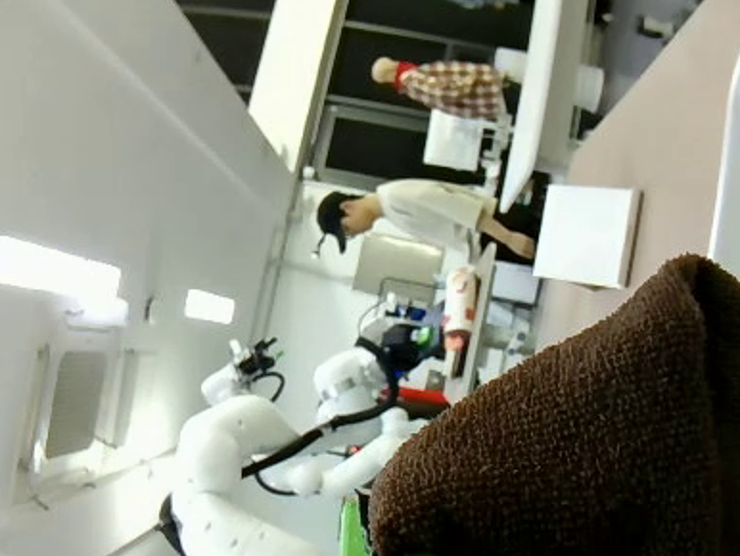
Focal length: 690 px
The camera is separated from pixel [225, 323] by 504.6 cm.
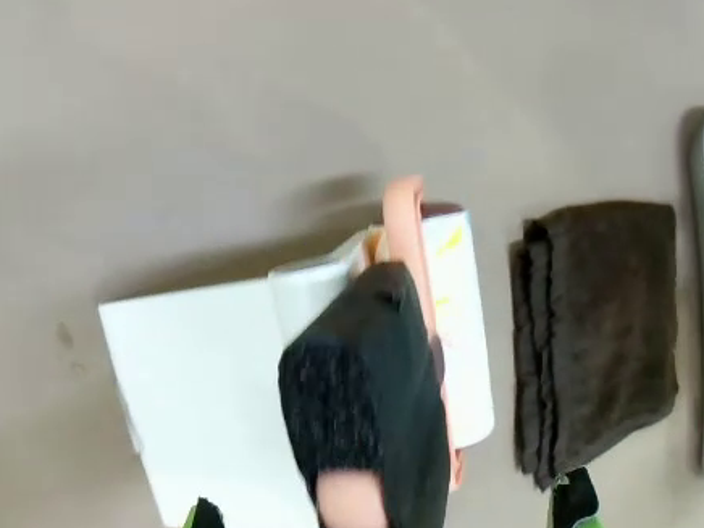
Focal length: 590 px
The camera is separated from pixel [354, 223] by 28.1 cm.
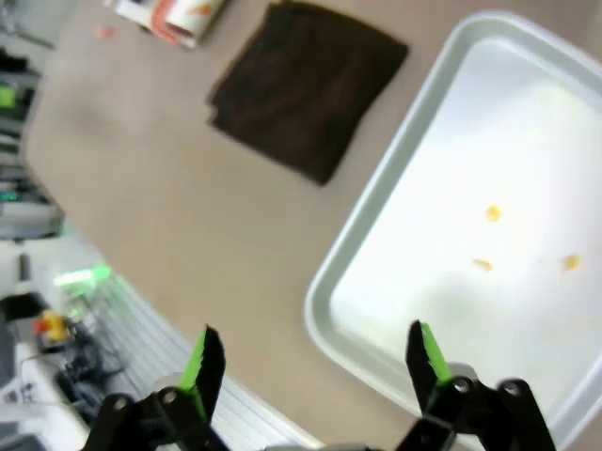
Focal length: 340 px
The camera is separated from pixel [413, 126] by 27.2 cm.
